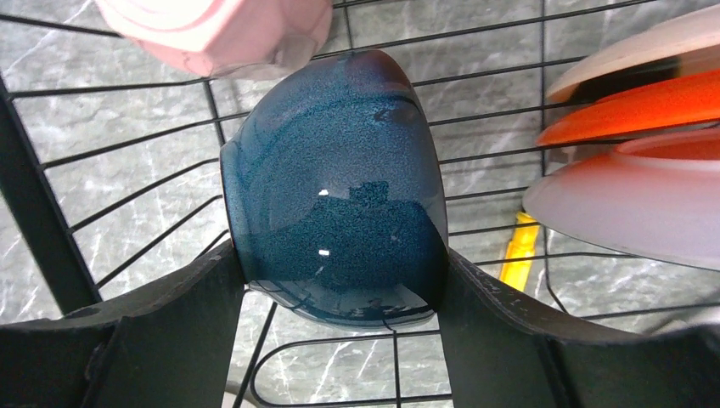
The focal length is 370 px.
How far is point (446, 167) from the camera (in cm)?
27.1
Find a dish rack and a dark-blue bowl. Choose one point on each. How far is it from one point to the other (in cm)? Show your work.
Dish rack: at (30, 200), depth ~ 13.4 cm
Dark-blue bowl: at (334, 183), depth ~ 10.7 cm
Offset across the image ~ 11.4 cm
Depth offset = 13.4 - 10.7 = 2.7 cm
Total distance = sqrt(offset across the image**2 + depth offset**2) = sqrt(11.4**2 + 2.7**2) = 11.7 cm
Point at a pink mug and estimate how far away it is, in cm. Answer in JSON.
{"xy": [241, 38], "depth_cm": 13.5}
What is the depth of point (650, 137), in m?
0.18
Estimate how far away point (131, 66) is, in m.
0.26
